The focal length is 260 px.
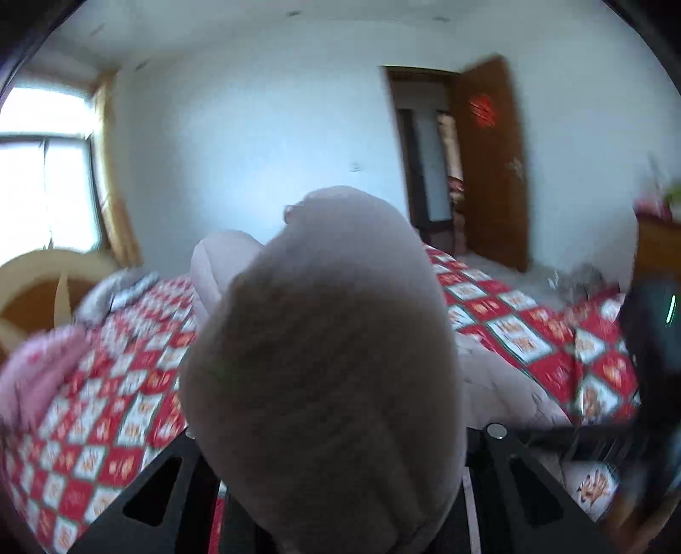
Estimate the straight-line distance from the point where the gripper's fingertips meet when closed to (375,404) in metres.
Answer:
0.08

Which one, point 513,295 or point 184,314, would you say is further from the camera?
point 184,314

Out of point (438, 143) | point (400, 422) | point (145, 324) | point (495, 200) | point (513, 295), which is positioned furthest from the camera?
point (438, 143)

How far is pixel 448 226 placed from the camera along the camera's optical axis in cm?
401.2

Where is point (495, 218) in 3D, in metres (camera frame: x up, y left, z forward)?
(0.709, -1.450, 2.137)

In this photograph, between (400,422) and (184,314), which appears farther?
(184,314)

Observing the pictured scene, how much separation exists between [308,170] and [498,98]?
180.4 cm

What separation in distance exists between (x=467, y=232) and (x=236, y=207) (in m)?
2.42

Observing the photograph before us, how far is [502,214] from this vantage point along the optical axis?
6.630 ft

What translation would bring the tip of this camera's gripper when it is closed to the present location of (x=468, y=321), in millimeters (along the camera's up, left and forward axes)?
(-24, -259, 366)

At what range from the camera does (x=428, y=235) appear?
3660mm

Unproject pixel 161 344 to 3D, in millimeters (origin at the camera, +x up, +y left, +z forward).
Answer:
(-147, 524, 616)

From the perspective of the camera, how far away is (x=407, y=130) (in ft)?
11.11

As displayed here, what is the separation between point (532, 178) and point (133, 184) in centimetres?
350.6

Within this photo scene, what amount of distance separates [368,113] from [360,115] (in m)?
0.08

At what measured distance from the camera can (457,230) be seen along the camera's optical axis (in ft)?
12.00

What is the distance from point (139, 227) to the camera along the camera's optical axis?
72.43 inches

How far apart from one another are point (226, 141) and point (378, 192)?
143.8cm

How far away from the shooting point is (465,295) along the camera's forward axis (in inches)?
23.74

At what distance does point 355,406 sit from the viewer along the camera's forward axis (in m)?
0.05

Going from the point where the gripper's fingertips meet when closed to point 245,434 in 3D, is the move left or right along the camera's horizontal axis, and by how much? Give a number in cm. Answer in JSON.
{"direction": "left", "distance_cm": 2.0}

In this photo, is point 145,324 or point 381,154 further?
point 381,154

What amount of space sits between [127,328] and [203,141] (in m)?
1.81

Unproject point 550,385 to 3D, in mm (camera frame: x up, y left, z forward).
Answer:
(-138, -311, 283)

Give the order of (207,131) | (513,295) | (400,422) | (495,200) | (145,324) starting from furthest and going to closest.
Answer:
(495,200)
(207,131)
(145,324)
(513,295)
(400,422)

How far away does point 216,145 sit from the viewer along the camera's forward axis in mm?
1810

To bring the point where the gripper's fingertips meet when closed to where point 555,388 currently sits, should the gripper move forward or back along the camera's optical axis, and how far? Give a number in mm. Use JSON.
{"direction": "forward", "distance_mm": 144}
